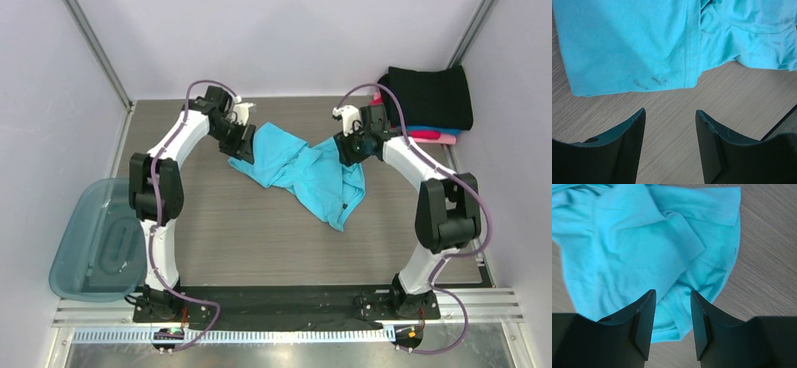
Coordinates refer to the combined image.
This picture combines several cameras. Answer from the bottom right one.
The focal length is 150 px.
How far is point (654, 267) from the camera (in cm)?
22.7
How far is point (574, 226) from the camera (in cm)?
21.6
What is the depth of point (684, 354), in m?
0.27
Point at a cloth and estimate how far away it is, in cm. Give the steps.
Position in the image: (636, 249)
Opposite edges: (562, 263), (734, 263)
Apparent size = 734 − 562 = 172 px
Actual size ≈ 25.8 cm
Distance = focal length × actual size / apparent size = 150 × 25.8 / 172 = 22.5 cm
